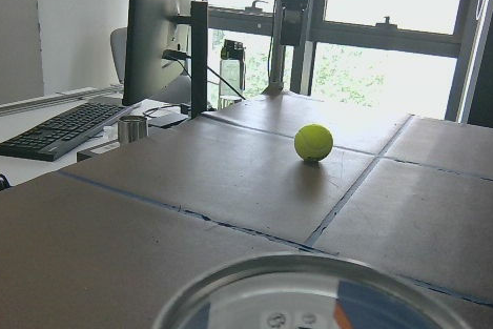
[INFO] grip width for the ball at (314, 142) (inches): 2.5
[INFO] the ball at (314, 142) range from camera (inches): 32.6
